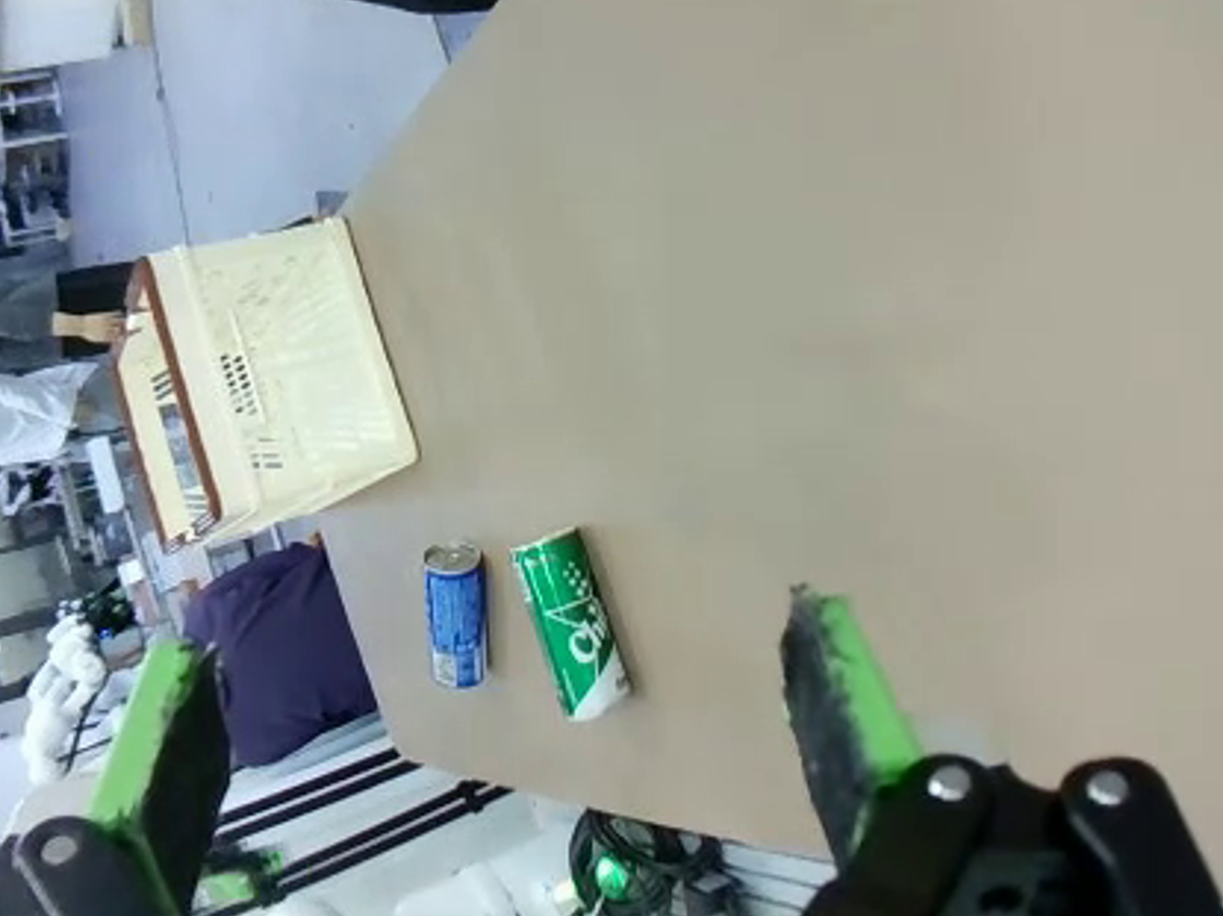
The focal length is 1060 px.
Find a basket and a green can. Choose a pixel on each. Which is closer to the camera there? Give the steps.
Basket: pixel (260, 399), depth ~ 95.1 cm
Green can: pixel (555, 566), depth ~ 74.7 cm
Depths: 74.7 < 95.1
Answer: green can
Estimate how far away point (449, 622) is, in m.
0.919
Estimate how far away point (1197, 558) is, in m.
0.359
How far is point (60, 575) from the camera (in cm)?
676.5
